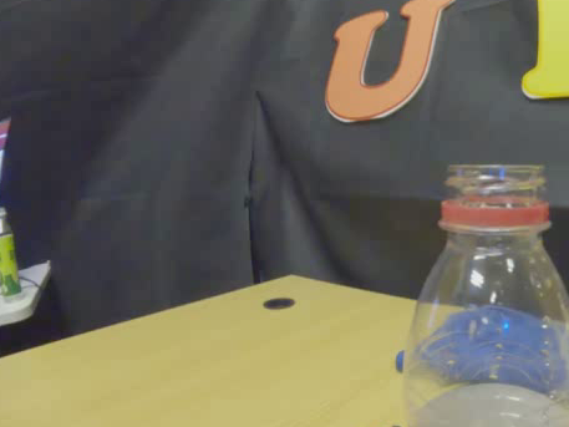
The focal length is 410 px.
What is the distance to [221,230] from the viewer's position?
1285mm

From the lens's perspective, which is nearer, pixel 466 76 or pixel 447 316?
pixel 447 316

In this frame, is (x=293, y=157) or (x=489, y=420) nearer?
(x=489, y=420)

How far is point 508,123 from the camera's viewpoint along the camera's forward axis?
50.7cm

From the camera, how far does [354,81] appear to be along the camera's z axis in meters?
0.860

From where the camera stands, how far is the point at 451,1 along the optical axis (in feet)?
2.099

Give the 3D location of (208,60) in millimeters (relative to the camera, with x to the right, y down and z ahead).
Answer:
(-325, -571, 1277)

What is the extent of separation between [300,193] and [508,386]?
0.967 metres

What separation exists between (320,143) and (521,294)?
0.870 m

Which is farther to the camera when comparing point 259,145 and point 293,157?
point 259,145

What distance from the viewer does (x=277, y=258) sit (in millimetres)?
1177

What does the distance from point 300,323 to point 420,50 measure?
594mm

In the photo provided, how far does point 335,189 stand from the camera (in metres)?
0.862

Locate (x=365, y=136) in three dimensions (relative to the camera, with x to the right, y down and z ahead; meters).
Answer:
(0.156, -0.177, 0.795)

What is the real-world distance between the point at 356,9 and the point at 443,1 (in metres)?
0.324

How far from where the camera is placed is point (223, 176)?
1.290m

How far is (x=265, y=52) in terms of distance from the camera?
1334 millimetres

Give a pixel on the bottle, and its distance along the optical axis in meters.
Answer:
[493,387], 0.084 meters
